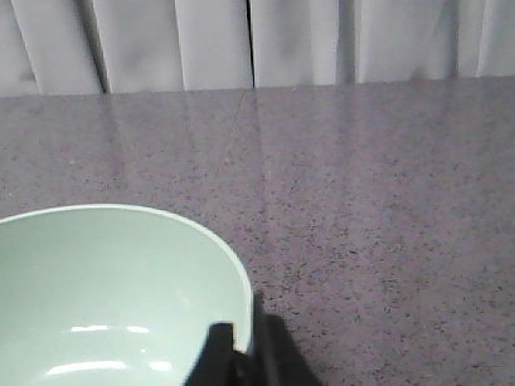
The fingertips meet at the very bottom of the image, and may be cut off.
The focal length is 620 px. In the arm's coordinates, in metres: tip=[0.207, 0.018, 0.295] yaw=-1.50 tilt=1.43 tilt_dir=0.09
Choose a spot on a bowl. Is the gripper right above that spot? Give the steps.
Bowl: at (11, 357)
Spot straight below the gripper: below the image
Gap right in the image ≈ -0.150 m
Gap up in the image ≈ 0.178 m
Image right, in the arm's axes = (cos(yaw), sin(yaw)) = (cos(-1.50), sin(-1.50)) = (0.071, -0.997)
Image up, in the arm's axes = (-sin(yaw), cos(yaw)) = (0.997, 0.071)
Move = gap right × image right + gap up × image up = -0.150 × (0.071, -0.997) + 0.178 × (0.997, 0.071) = (0.167, 0.162) m
Target = tip + move = (0.207, 0.018) + (0.167, 0.162) = (0.374, 0.180) m
Distance to move = √(0.167² + 0.162²) = 0.233 m
Lined up (within 0.02 m)? 0.233 ≥ 0.02, so no
